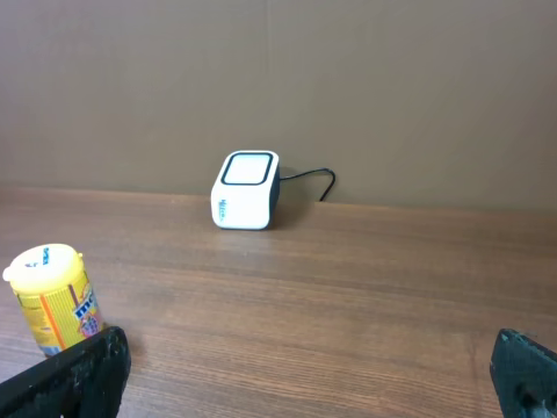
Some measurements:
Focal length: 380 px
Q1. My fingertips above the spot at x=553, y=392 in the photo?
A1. Yes.

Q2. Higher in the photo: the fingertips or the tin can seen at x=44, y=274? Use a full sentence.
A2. In the photo, the tin can seen at x=44, y=274 appears higher than the fingertips.

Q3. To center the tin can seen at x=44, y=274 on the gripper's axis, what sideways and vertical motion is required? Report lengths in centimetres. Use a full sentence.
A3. To line the gripper up with the tin can seen at x=44, y=274 in its own frame, it should move 22.7 centimeters left and 11.1 centimeters down.

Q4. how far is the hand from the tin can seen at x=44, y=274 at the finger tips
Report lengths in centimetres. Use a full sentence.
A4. The separation between the fingertips and the tin can seen at x=44, y=274 measures 31.6 centimeters.

